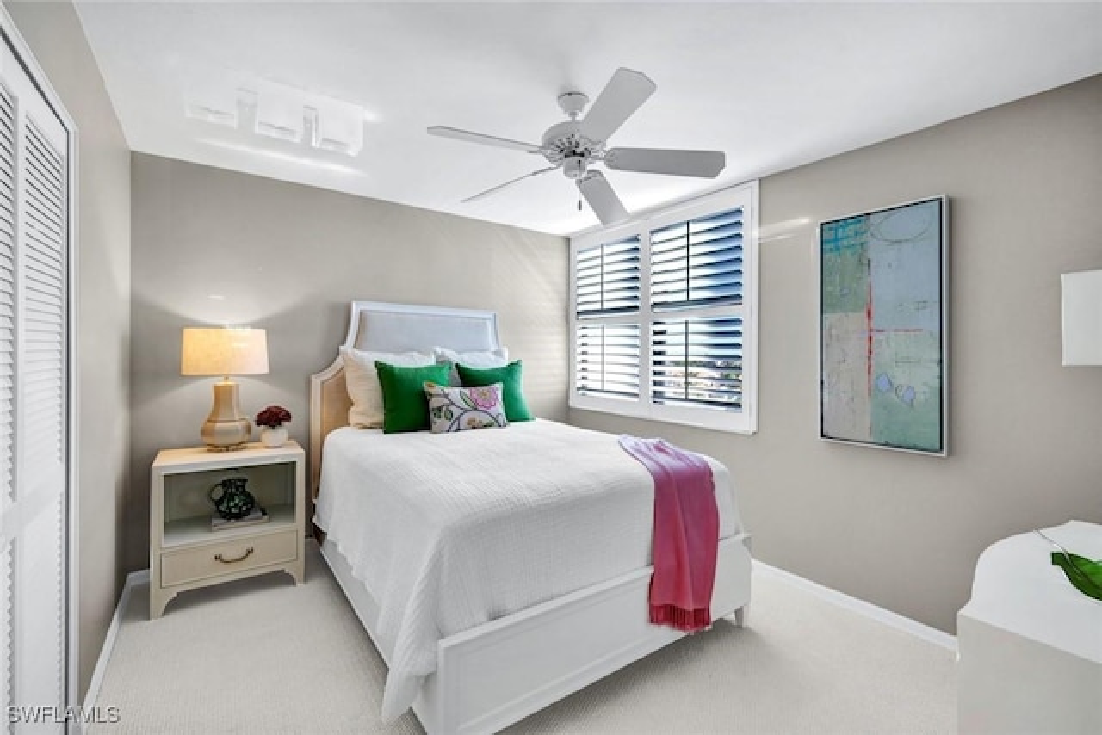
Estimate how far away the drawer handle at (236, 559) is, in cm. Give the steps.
Opposite edges: (213, 558), (254, 550)
Actual size ≈ 22.0 cm
Size in the image = √((254 - 213)² + (558 - 550)²) = 42 px
Focal length ≈ 510 px
Distance from the camera = focal length × actual size / size in the image = 510 × 22.0 / 42 = 267.1 cm
